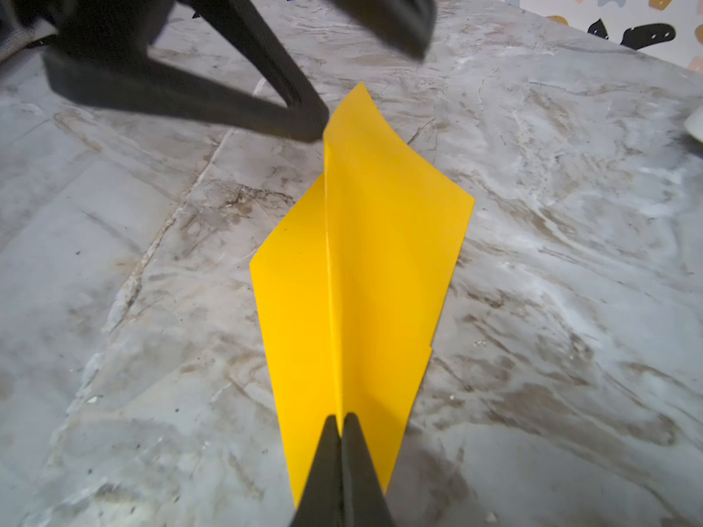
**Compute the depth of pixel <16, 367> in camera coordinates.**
122 mm

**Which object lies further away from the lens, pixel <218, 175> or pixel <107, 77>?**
pixel <218, 175>

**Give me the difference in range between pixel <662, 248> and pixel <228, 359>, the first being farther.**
45 mm

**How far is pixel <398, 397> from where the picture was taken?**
119 mm

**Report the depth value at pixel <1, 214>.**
170 mm

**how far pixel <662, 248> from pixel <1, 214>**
386 mm

